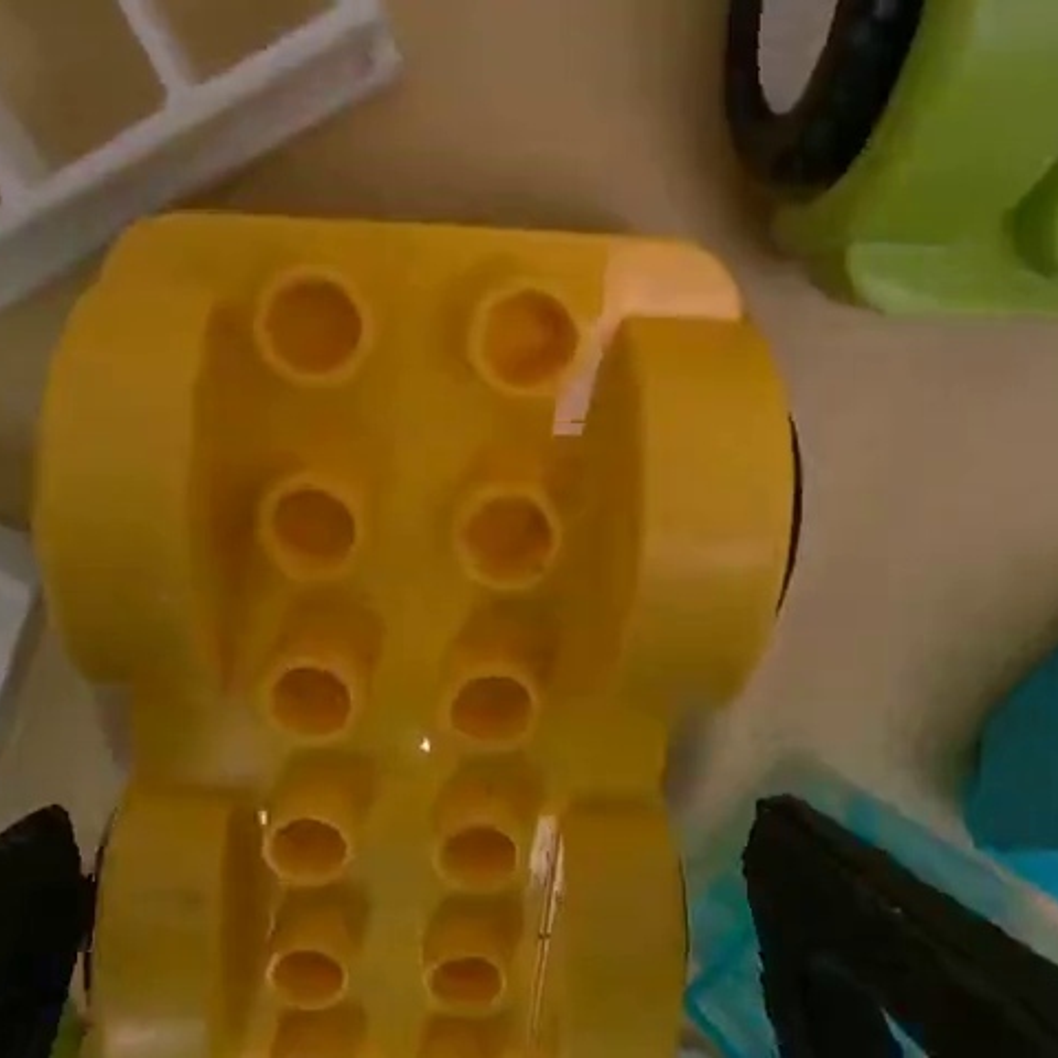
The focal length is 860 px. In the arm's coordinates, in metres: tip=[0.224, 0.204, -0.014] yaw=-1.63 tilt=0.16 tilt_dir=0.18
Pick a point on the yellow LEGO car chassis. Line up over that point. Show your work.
Yellow LEGO car chassis: pixel (395, 554)
Spot straight below the gripper: (417, 849)
Offset right in the picture ≈ -0.001 m
Offset up in the picture ≈ 0.038 m
Picture right, in the arm's axes = (cos(yaw), sin(yaw)) = (cos(-1.63), sin(-1.63)) = (-0.059, -0.998)
Picture up, in the arm's axes = (-sin(yaw), cos(yaw)) = (0.998, -0.059)
Move = offset right × picture right + offset up × picture up = -0.001 × (-0.059, -0.998) + 0.038 × (0.998, -0.059) = (0.038, -0.001) m
New position = tip + move = (0.224, 0.204) + (0.038, -0.001) = (0.262, 0.203) m
Length of the move = √(0.038² + (-0.001)²) = 0.038 m
Already lined up (within 0.02 m)? 0.038 ≥ 0.02, so no
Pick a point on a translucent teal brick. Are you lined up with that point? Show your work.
Translucent teal brick: pixel (730, 986)
Spot straight below the gripper: (417, 849)
Offset right in the picture ≈ 0.042 m
Offset up in the picture ≈ -0.029 m
Picture right, in the arm's axes = (cos(yaw), sin(yaw)) = (cos(-1.63), sin(-1.63)) = (-0.059, -0.998)
Picture up, in the arm's axes = (-sin(yaw), cos(yaw)) = (0.998, -0.059)
Move = offset right × picture right + offset up × picture up = 0.042 × (-0.059, -0.998) + (-0.029) × (0.998, -0.059) = (-0.031, -0.040) m
New position = tip + move = (0.224, 0.204) + (-0.031, -0.040) = (0.193, 0.164) m
Length of the move = √((-0.031)² + (-0.040)²) = 0.051 m
Lined up (within 0.02 m)? 0.051 ≥ 0.02, so no
